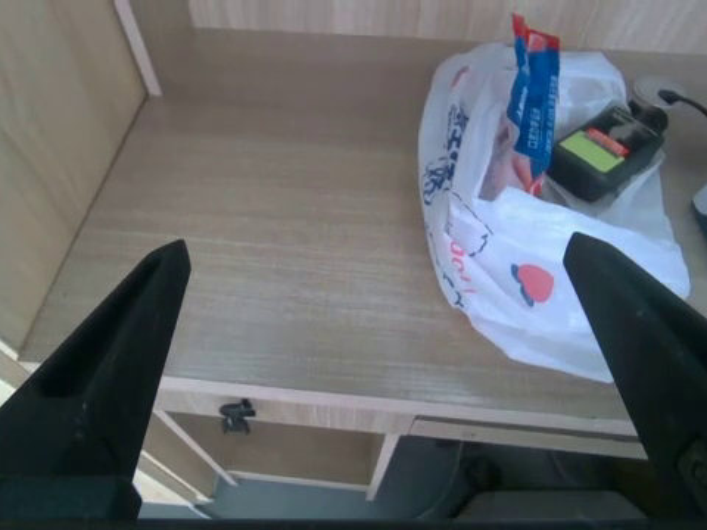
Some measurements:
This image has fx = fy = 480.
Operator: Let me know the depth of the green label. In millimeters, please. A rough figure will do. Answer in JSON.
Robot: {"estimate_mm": 454}
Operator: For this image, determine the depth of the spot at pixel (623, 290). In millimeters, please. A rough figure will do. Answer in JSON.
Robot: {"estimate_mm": 106}
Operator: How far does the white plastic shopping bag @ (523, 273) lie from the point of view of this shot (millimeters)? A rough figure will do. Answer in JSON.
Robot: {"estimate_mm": 313}
